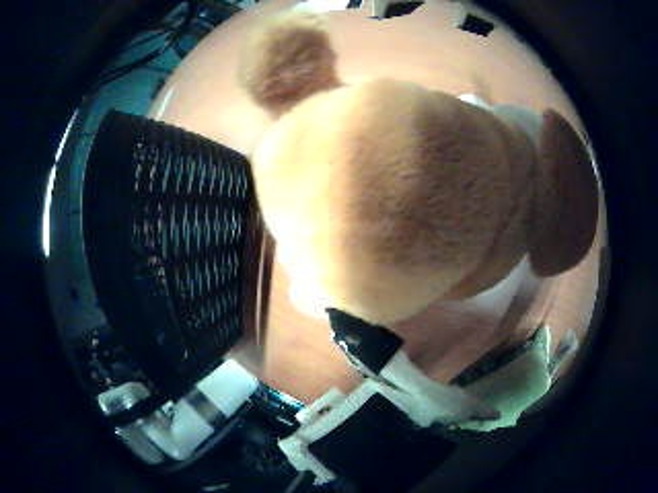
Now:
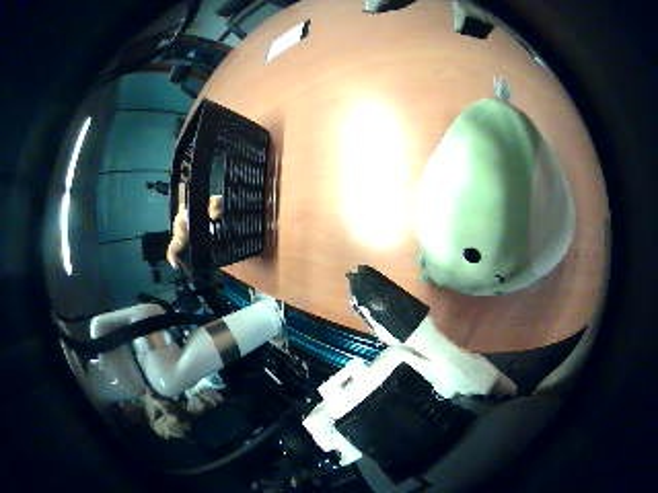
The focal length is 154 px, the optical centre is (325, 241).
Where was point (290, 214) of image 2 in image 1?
[284, 335]
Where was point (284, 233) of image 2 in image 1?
[273, 346]
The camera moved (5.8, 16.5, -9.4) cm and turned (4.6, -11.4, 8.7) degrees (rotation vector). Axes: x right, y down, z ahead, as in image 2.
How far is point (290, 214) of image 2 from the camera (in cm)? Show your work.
Same point in image 1: (284, 335)
Lens distortion: too large to triangulate
Estimated depth ≈ 24.3 cm
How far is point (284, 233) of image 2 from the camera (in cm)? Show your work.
Same point in image 1: (273, 346)
Lens distortion: too large to triangulate
Estimated depth ≈ 25.6 cm
